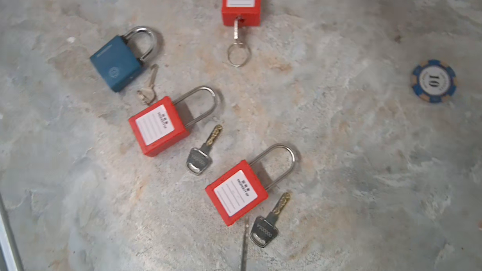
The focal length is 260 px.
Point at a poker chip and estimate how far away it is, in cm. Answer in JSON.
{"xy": [432, 77], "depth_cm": 25.2}
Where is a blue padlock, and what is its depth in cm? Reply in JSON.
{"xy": [117, 65], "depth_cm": 27.0}
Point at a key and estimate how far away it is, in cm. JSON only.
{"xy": [198, 160], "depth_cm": 26.2}
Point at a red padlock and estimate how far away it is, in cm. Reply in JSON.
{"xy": [237, 192], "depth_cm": 23.6}
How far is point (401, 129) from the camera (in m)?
0.250
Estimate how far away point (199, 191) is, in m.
0.259
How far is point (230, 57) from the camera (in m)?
0.278
